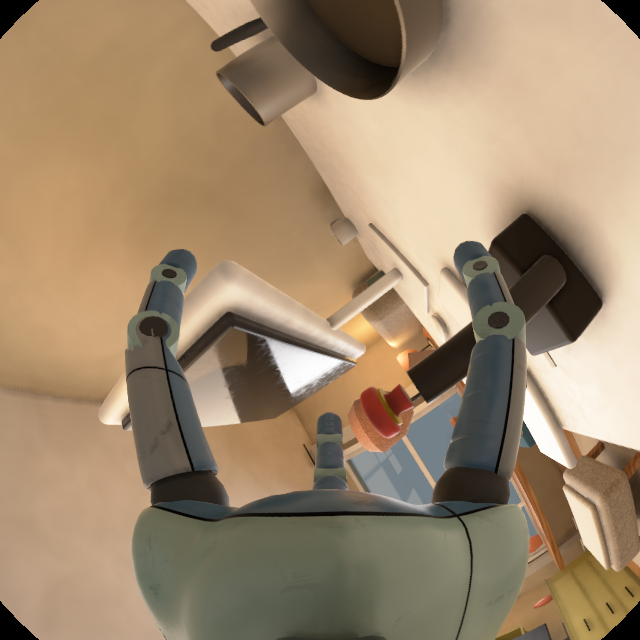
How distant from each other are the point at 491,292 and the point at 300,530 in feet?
0.287

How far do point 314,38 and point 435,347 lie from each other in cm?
255.6

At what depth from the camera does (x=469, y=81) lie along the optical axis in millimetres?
96

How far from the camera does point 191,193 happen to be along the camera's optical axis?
0.719 metres

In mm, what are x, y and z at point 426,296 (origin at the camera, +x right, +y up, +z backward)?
(295, 65, -667)

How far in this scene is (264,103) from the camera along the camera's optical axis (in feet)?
0.855

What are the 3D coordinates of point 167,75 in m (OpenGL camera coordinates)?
(-0.401, 0.643, -0.365)

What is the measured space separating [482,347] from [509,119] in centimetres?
16.0

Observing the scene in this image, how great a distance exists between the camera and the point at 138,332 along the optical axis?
2.48 inches

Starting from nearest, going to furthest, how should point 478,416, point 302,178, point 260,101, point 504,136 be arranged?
1. point 478,416
2. point 504,136
3. point 260,101
4. point 302,178

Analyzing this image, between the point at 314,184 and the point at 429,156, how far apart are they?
2.748 ft

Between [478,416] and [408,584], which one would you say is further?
[478,416]

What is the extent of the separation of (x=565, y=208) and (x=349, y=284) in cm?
167.1

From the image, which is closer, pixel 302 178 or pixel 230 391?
pixel 230 391

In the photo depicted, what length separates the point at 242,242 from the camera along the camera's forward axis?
3.342ft

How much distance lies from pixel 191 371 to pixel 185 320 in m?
0.129

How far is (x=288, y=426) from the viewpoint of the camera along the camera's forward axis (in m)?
3.211

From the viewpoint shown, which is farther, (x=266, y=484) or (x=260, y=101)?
(x=266, y=484)

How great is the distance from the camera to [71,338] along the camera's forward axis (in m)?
0.809

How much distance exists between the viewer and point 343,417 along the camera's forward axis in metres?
3.312

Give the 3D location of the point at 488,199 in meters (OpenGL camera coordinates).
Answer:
(0.157, 0.112, -0.185)

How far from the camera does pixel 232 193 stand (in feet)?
2.649

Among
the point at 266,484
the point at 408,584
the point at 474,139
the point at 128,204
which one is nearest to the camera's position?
the point at 408,584
